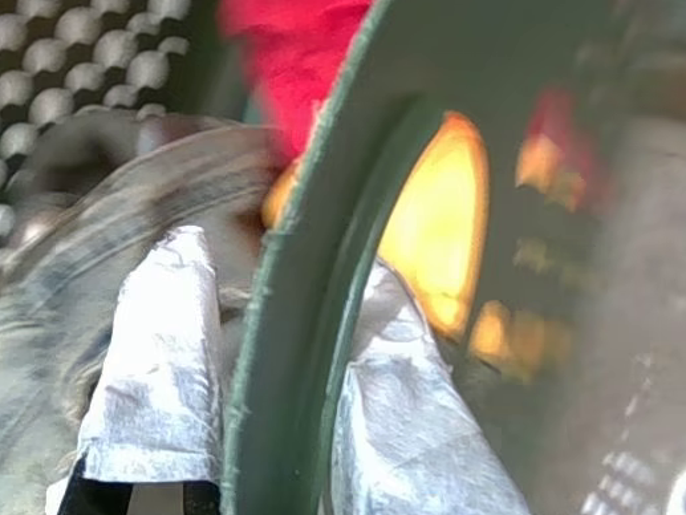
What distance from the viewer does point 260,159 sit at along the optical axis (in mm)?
344

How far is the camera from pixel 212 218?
0.325m

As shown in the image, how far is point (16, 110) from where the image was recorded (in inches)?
12.42

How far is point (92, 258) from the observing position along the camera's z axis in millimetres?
307

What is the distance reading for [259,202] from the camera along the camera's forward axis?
0.340m

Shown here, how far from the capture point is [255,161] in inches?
13.48

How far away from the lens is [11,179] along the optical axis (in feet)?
1.038
